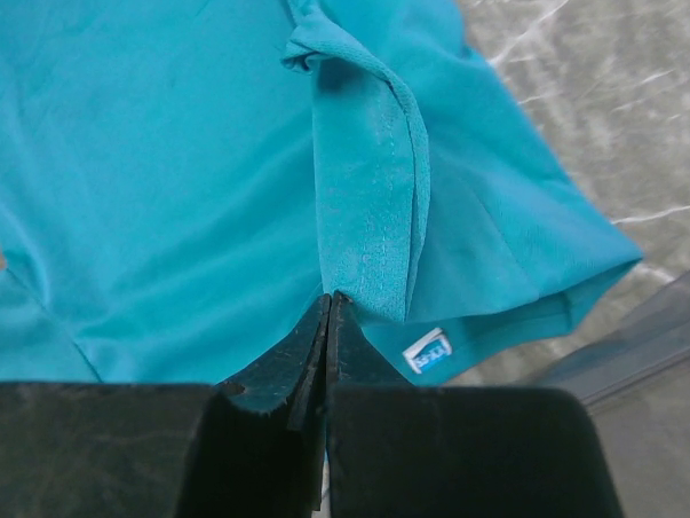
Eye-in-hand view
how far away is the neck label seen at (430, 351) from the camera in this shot 26.6cm
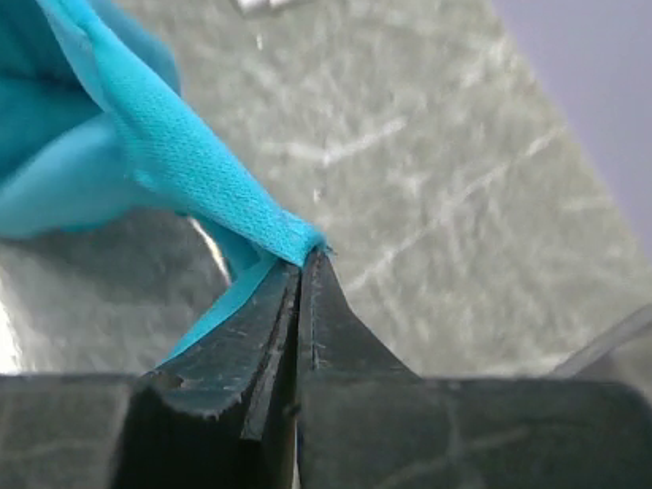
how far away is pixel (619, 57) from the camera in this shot 57.7cm
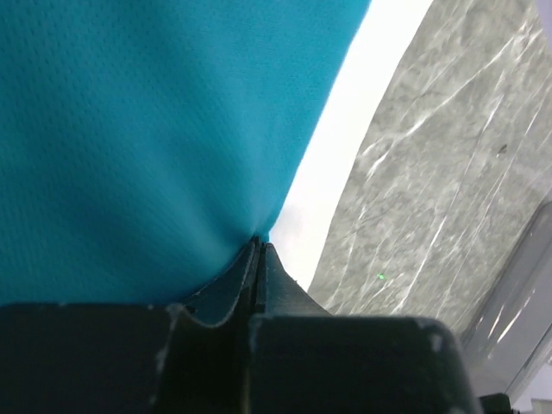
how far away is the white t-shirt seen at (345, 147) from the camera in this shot 16.4cm
